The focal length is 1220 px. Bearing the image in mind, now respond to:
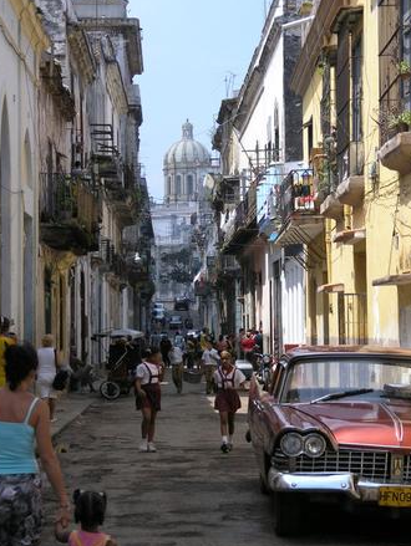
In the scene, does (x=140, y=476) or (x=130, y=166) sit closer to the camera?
(x=140, y=476)

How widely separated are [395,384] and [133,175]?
48.1 m

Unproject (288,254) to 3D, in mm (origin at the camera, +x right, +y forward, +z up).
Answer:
(2150, 31791, 485)

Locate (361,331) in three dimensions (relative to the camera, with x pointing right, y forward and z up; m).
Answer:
(2.83, 22.13, -1.06)

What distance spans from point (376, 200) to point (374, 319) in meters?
2.23

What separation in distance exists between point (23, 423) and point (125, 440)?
1184 centimetres

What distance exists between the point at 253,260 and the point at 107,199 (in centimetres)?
669

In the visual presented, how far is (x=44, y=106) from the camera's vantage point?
28299 millimetres

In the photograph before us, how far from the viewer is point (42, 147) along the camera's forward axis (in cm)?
2821

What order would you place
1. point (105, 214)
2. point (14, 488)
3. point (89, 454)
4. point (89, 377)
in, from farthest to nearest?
1. point (105, 214)
2. point (89, 377)
3. point (89, 454)
4. point (14, 488)

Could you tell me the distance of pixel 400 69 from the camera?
1669 cm

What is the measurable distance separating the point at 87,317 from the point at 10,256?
18421 millimetres

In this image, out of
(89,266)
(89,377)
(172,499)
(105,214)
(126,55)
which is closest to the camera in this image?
(172,499)

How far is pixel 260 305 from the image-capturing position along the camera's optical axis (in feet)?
146

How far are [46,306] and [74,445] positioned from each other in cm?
1121

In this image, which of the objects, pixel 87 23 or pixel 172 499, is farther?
pixel 87 23

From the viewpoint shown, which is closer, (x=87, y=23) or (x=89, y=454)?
(x=89, y=454)

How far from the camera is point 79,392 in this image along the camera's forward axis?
31.5m

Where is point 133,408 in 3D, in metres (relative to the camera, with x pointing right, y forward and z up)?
(-1.51, 25.81, -2.87)

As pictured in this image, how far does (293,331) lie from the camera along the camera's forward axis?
34000mm

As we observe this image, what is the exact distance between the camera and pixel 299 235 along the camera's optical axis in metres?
27.8

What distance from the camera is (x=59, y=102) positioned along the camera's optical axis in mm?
30735

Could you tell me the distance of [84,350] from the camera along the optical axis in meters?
38.3
